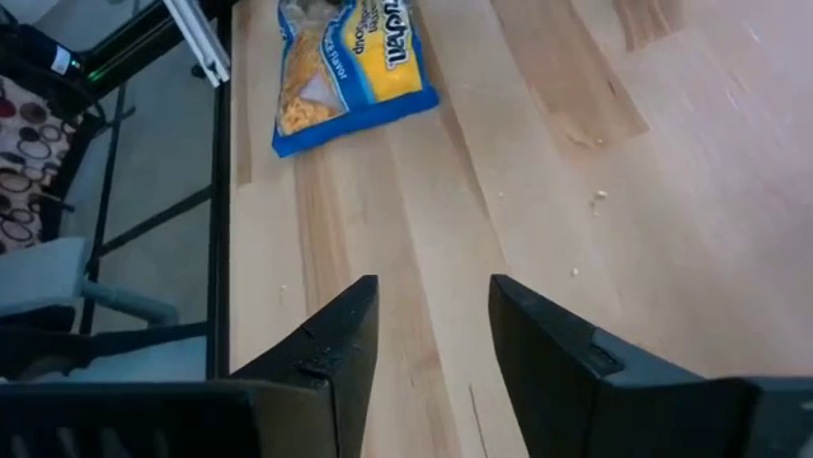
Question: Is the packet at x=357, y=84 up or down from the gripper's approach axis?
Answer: up

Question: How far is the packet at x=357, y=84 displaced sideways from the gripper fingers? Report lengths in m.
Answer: 0.042 m left

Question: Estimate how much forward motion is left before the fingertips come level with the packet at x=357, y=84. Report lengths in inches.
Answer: 7.5 in

